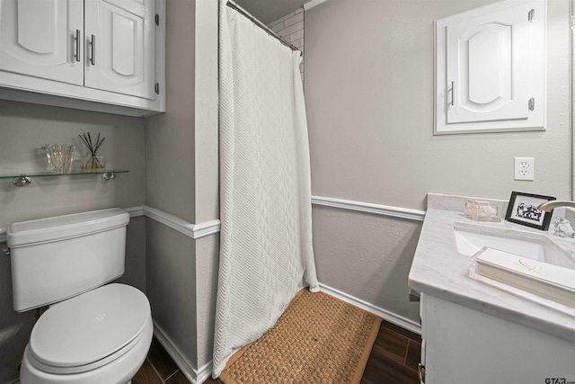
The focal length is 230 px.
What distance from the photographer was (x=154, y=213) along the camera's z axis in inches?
55.8

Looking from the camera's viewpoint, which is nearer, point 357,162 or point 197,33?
point 197,33

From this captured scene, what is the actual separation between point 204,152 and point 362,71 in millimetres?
1260

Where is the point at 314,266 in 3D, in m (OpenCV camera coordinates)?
(0.22, 0.63, 1.92)

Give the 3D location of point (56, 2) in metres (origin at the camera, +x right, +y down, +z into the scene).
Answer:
(-0.98, -0.81, 0.96)

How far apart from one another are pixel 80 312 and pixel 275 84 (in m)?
1.64

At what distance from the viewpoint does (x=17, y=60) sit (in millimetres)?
891

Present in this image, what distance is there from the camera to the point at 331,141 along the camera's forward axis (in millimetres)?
1807

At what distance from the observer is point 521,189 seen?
1.18 meters

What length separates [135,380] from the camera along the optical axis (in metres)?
1.19

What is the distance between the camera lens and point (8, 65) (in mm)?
873

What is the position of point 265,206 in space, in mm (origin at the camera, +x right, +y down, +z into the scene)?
(-143, 94, 1474)

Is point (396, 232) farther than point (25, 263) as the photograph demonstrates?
Yes

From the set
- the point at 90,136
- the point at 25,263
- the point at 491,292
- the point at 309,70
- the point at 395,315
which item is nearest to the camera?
the point at 491,292

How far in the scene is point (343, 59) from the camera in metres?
1.70

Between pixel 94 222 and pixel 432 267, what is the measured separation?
153 centimetres

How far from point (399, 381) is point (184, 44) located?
6.78 feet

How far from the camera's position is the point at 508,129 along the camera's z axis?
118 centimetres

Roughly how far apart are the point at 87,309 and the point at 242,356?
0.82 m

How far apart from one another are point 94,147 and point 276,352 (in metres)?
1.64

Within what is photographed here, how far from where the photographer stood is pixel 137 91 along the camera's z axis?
121cm

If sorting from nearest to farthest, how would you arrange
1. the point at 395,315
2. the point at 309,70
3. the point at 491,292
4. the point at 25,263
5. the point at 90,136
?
the point at 491,292 → the point at 25,263 → the point at 90,136 → the point at 395,315 → the point at 309,70

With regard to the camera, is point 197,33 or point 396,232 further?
point 396,232
